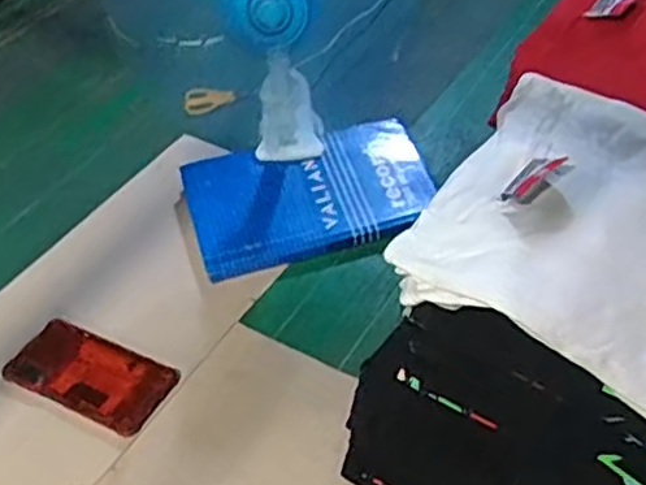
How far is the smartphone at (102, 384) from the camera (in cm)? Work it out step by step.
Opposite edges: (26, 344), (157, 407)
Physical size parallel to the image plane ≈ 14.3 cm
Size in the image = sqrt((157 - 26)^2 + (407 - 344)^2) = 145 px
Focal length ≈ 780 px
Depth = focal length * physical size / size in the image = 780 * 14.3 / 145 = 76.9 cm
